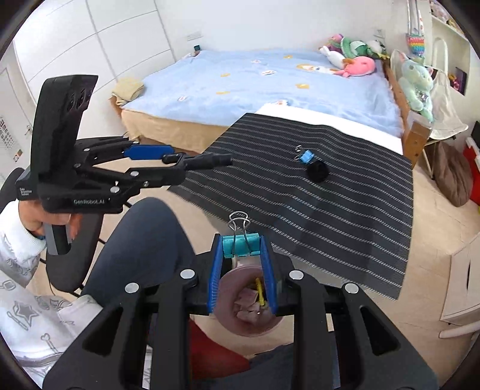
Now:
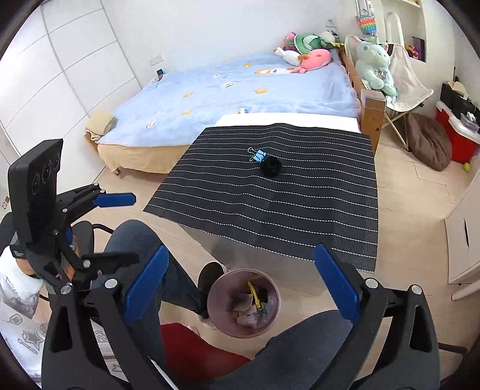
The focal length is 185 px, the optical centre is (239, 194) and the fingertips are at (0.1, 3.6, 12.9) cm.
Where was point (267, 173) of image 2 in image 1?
[313, 177]
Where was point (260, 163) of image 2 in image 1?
[307, 165]
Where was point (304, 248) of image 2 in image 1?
[341, 265]
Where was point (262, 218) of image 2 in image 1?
[304, 225]
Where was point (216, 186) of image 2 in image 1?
[255, 180]
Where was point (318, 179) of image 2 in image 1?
[361, 195]
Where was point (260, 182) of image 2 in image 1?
[305, 185]
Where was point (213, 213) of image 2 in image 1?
[250, 209]
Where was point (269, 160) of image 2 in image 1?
[317, 164]
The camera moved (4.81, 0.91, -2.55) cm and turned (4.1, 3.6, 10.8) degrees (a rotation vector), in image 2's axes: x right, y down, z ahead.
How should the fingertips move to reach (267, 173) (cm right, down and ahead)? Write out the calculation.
Same point in image 1: (313, 177)
Lens distortion: too large to triangulate
Depth ≈ 31.6 cm
Right of the camera = (x − centre x) × depth ÷ focal length = (267 − 239) × 31.6 ÷ 185 = 4.8 cm
Down from the camera = (y − centre y) × depth ÷ focal length = (173 − 194) × 31.6 ÷ 185 = -3.6 cm
From the fingertips = (right, down, depth) − fingertips = (4.8, -3.6, 31.6) − (0.1, 3.6, 12.9) = (4.7, -7.2, 18.7) cm
Between the fingers? no
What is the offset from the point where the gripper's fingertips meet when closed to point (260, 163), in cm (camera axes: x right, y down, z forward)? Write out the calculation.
Same point in image 1: (307, 165)
Lens distortion: too large to triangulate
Depth ≈ 33.2 cm
Right of the camera = (x − centre x) × depth ÷ focal length = (260 − 239) × 33.2 ÷ 185 = 3.8 cm
Down from the camera = (y − centre y) × depth ÷ focal length = (163 − 194) × 33.2 ÷ 185 = -5.6 cm
From the fingertips = (right, down, depth) − fingertips = (3.8, -5.6, 33.2) − (0.1, 3.6, 12.9) = (3.7, -9.2, 20.3) cm
Between the fingers? no
